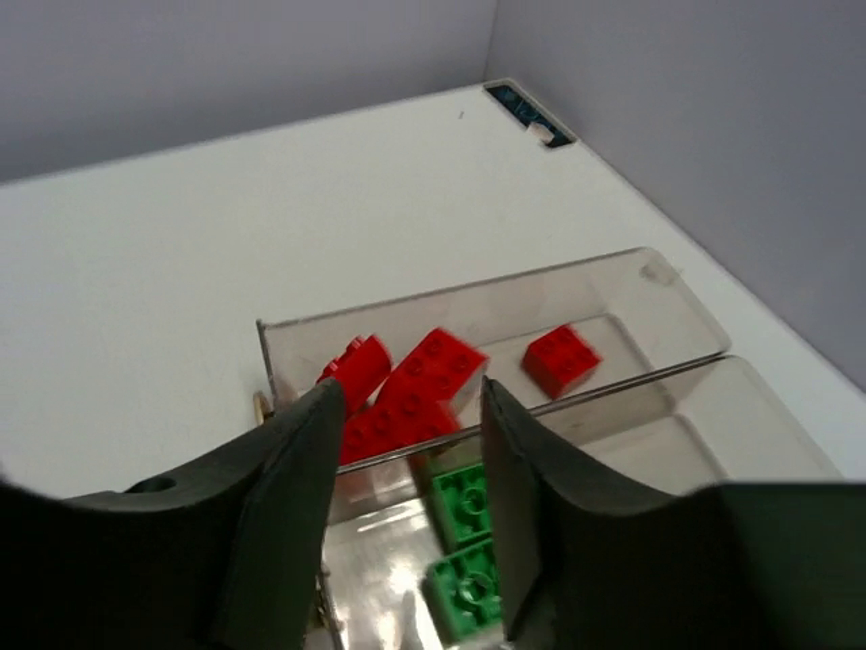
distance from fingertips to the green square brick at pixel <462, 488> (mm): 121
